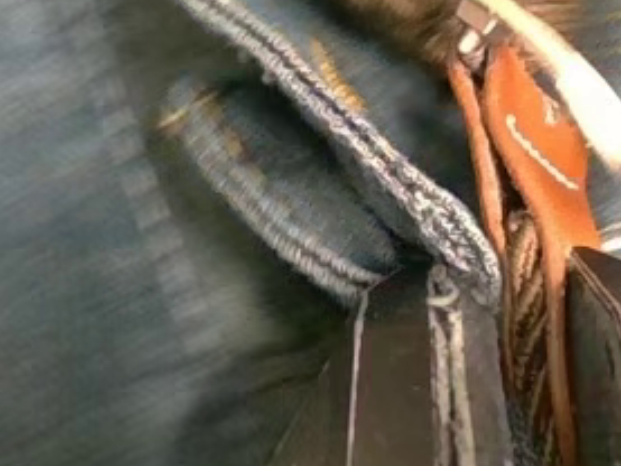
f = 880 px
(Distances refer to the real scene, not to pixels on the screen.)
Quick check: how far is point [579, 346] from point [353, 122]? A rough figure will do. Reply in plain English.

Around 34 mm.

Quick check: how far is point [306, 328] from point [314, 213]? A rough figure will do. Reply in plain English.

Around 18 mm.

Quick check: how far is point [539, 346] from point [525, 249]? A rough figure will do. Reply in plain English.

Around 10 mm.

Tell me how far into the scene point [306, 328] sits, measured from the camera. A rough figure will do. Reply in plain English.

About 112 mm from the camera.

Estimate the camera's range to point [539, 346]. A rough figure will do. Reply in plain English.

Its depth is about 87 mm.

